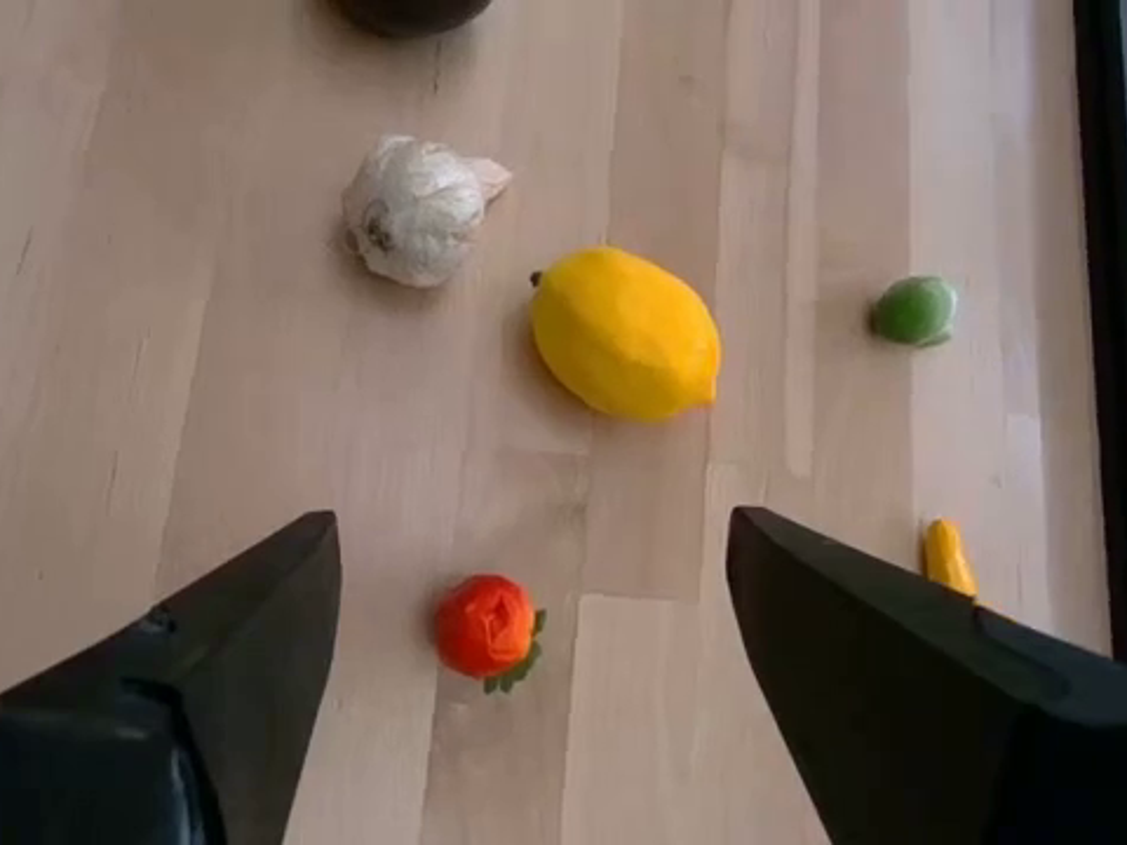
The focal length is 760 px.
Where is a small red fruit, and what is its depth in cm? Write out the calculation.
Position in the image: (489, 627)
Opposite edges: (433, 625), (534, 625)
Span in pixels = 534 - 433 = 101 px
True span: about 3.1 cm
Distance = focal length * true span / span in pixels = 760 * 3.1 / 101 = 23.3 cm
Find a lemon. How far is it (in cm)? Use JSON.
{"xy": [623, 334], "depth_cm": 24.1}
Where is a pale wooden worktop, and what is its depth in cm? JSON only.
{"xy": [57, 423], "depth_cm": 23.7}
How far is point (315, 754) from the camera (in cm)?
23.9
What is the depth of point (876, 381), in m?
0.315
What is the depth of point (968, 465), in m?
0.318
